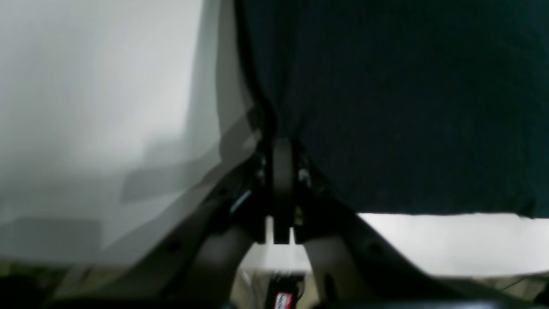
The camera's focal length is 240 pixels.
[request] Depth estimate for point [140, 226], please. In meters, please.
[reply] Around 0.119 m
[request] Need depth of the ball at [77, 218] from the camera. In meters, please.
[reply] Not in frame
